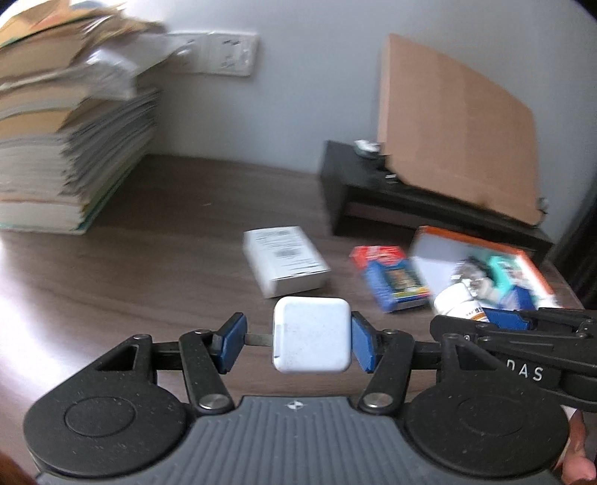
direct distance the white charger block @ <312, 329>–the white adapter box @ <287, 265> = 13.7 cm.
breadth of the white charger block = 3.8 cm.
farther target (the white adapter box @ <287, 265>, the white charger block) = The white adapter box.
